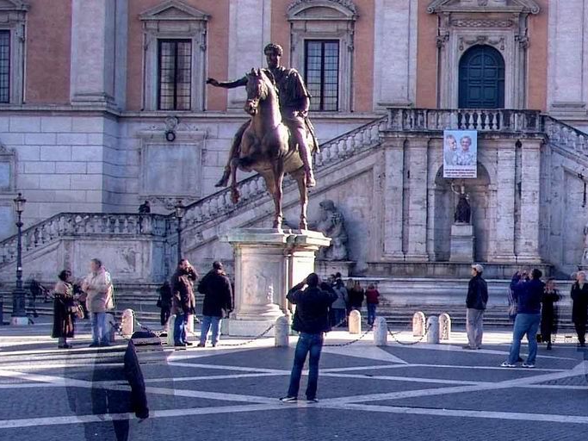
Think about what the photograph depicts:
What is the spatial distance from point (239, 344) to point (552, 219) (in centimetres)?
1802

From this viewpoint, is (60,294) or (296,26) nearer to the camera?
(60,294)

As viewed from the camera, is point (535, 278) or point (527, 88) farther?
point (527, 88)

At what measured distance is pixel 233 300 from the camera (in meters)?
28.8

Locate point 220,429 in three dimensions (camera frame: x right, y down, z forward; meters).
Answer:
(-0.77, 2.20, 13.81)

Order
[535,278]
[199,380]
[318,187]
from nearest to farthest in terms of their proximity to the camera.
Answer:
[199,380] → [535,278] → [318,187]

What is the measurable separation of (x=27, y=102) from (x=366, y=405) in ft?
105

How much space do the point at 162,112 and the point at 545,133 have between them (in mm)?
13891

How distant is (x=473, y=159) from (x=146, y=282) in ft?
34.1

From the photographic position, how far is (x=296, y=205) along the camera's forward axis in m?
39.9

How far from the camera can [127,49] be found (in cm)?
4635

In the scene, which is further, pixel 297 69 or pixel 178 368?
pixel 297 69

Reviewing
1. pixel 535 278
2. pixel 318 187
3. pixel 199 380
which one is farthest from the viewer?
pixel 318 187

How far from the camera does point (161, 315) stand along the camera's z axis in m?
32.9

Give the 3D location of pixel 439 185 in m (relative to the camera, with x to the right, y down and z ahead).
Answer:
(4.42, -1.06, 39.84)

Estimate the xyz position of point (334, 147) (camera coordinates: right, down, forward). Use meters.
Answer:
(1.25, -2.24, 40.50)

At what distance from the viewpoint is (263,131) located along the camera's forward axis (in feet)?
83.0

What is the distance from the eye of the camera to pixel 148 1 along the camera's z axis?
46383mm

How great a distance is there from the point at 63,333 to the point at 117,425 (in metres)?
14.4

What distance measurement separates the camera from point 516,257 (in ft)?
128

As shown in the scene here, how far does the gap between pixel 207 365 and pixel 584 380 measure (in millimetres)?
5834

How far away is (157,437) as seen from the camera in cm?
1308

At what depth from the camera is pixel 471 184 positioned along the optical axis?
3996 cm
